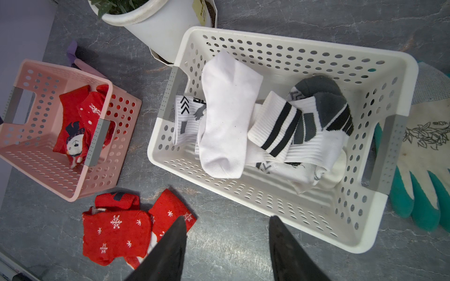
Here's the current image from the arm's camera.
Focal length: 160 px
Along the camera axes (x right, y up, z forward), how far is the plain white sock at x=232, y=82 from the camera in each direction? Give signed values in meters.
(0.009, 0.074, 0.230)
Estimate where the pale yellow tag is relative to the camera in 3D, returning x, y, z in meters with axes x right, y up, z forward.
(-0.045, 0.195, 0.263)
